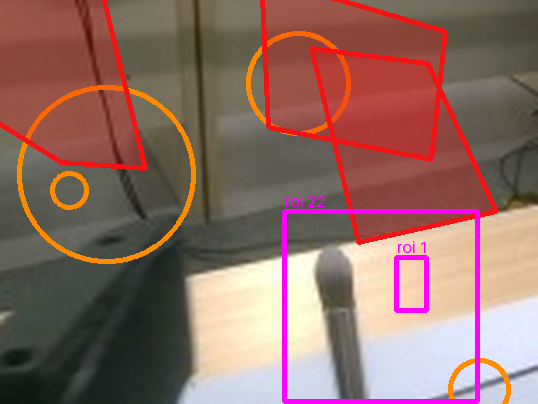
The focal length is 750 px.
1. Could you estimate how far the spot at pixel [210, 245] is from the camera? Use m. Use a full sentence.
Seen from the camera, the spot at pixel [210, 245] lies at a depth of 1.61 metres.
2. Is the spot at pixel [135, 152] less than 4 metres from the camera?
Yes.
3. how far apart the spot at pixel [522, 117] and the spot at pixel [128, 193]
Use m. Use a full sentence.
The spot at pixel [128, 193] lies at a distance from the spot at pixel [522, 117] of about 1.15 metres.
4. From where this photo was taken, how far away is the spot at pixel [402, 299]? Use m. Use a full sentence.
By my estimate, the spot at pixel [402, 299] is 0.40 metres from the camera.
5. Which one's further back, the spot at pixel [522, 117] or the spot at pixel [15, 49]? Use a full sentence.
Checking the spot at pixel [522, 117] against the spot at pixel [15, 49], the farther from the camera turns out to be the spot at pixel [522, 117].
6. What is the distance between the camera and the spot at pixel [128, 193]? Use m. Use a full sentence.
Along the camera's viewing axis, the spot at pixel [128, 193] is 1.69 metres out.
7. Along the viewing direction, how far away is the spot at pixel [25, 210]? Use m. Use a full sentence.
Relative to the camera, the spot at pixel [25, 210] sits at a depth of 1.74 metres.
